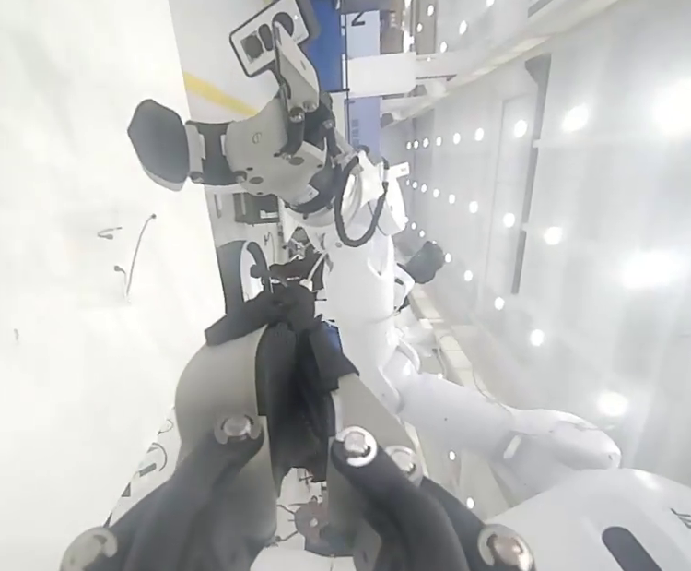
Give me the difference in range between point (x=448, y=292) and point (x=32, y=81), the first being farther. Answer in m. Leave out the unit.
6.34
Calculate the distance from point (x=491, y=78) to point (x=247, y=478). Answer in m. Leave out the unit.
7.16
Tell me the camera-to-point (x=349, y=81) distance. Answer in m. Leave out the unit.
5.77
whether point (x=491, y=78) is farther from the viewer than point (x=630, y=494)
Yes
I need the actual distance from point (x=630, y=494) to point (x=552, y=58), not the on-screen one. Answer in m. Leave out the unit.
6.40
